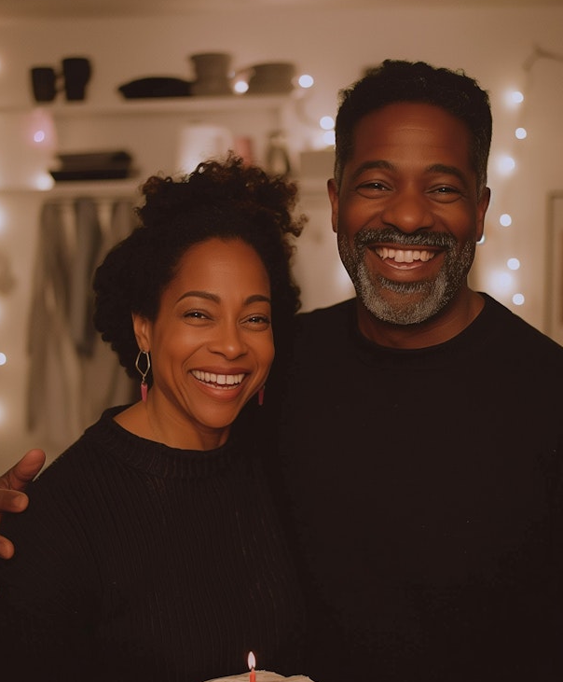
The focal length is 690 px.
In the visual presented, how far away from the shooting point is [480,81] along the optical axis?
3.72 meters

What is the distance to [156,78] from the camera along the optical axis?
3586 mm

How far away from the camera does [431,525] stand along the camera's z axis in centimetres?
149

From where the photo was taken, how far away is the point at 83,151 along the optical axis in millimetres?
3827

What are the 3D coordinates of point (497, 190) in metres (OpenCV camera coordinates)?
(1.18, -0.82, 3.81)

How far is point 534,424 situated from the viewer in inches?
59.6

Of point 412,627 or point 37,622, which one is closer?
point 37,622

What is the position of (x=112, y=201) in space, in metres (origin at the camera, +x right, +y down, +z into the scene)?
(-0.89, -0.74, 3.66)

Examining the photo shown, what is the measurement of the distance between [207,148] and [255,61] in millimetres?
688

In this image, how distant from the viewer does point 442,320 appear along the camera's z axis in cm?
161

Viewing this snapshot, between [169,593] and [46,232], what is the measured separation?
2.78 metres

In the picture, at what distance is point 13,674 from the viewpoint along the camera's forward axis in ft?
3.88

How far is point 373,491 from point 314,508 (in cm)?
15

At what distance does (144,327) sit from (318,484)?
21.0 inches

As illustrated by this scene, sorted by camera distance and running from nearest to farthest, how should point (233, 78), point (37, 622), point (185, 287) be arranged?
point (37, 622) < point (185, 287) < point (233, 78)

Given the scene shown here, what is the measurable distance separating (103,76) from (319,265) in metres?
1.62

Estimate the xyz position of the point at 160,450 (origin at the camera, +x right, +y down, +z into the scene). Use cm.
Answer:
(-25, 23, 144)

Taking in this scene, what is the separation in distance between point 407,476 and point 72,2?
3249 mm

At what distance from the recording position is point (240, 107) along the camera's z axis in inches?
139

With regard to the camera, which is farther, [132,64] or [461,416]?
[132,64]

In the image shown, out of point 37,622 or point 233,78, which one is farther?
point 233,78

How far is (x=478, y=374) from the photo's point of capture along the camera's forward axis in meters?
1.57

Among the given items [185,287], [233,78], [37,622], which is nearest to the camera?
[37,622]
